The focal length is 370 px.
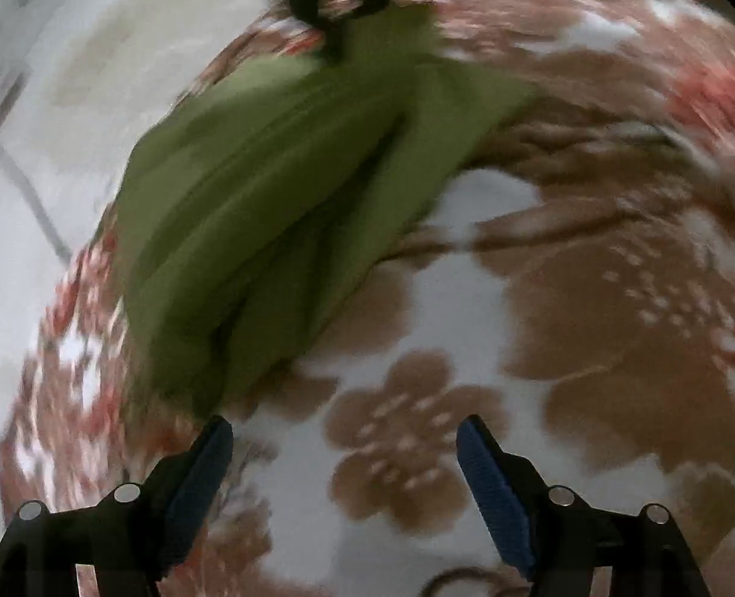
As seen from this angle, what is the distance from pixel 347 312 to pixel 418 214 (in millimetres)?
71

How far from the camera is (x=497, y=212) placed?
0.191m

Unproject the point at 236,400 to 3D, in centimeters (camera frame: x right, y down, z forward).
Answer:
(-8.6, 6.7, 22.6)

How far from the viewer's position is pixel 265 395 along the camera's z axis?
215 mm

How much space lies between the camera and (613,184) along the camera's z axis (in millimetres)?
162

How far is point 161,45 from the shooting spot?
502mm

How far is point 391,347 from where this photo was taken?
0.187m

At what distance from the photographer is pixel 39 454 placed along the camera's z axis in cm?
45.2

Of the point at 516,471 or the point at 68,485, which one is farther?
the point at 68,485

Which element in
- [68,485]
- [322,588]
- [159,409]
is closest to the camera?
[322,588]

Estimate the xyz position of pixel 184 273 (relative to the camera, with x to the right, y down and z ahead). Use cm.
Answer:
(-10.2, -1.6, 18.9)

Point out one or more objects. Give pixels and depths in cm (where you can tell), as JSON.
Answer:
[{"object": "brown floral blanket", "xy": [607, 305], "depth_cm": 13.8}, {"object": "olive-green garment", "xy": [277, 196], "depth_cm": 20.3}, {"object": "cable", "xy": [32, 202]}]

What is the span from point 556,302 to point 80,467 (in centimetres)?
50.9

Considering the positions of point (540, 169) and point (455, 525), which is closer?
point (455, 525)

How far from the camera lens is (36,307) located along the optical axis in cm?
58.3

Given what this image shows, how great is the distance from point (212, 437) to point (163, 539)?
0.123 feet

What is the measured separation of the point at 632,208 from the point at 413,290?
0.129m

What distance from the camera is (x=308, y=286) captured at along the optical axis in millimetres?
223
